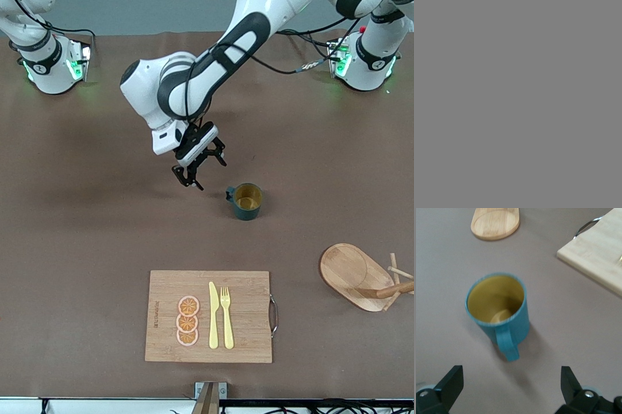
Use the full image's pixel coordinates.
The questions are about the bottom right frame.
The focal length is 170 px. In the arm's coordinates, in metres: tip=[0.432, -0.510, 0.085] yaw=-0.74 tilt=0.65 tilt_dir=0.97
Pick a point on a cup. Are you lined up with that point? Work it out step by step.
Cup: at (498, 309)
Where the gripper would land if it went straight down: (523, 388)
Error right in the image ≈ -0.042 m
Error up in the image ≈ 0.132 m
Image right, in the arm's axes = (cos(yaw), sin(yaw)) = (cos(-0.74), sin(-0.74)) = (0.738, -0.674)
Image up, in the arm's axes = (-sin(yaw), cos(yaw)) = (0.674, 0.738)
Move = error right × image right + error up × image up = -0.042 × (0.738, -0.674) + 0.132 × (0.674, 0.738) = (0.058, 0.126) m
Goal = tip + move = (0.432, -0.510) + (0.058, 0.126) = (0.490, -0.384) m
Length of the move = √(0.058² + 0.126²) = 0.139 m
Lined up (within 0.02 m)? 0.139 ≥ 0.02, so no
